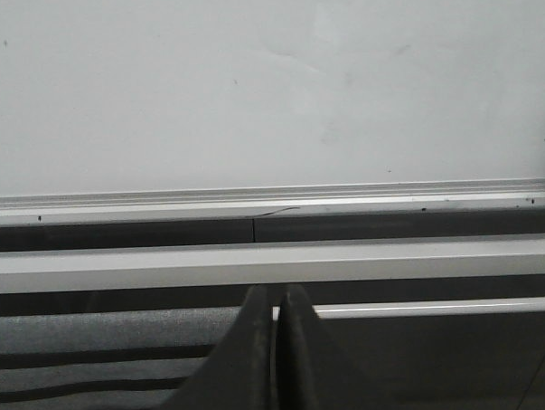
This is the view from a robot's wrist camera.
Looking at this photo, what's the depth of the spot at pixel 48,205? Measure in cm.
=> ~25.0 centimeters.
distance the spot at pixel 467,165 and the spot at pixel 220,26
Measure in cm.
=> ~14.6 centimeters.
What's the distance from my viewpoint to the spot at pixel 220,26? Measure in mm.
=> ~195 millimeters.
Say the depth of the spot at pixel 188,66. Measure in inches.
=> ~8.0 inches.
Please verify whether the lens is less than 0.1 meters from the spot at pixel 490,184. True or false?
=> False.
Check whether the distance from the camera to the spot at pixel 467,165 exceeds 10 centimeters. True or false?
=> True.
